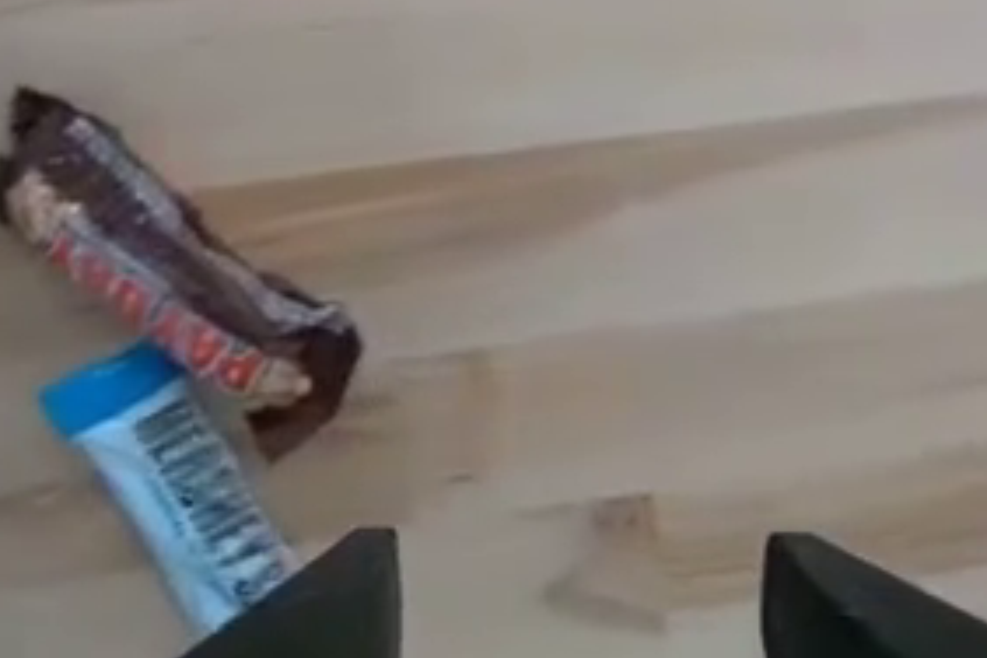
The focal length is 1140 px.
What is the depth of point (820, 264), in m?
0.290
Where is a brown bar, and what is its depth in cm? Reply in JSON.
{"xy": [169, 302], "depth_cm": 25.3}
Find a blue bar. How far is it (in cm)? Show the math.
Pixel: (169, 474)
Edge pixels: (123, 514), (230, 441)
Span in pixels = √((230 − 123)² + (514 − 441)²) = 130 px
True span ≈ 3.1 cm
Depth = focal length × true span ÷ span in pixels = 1140 × 3.1 ÷ 130 = 27.2 cm
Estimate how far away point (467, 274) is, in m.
0.281
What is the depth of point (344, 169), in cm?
27.3
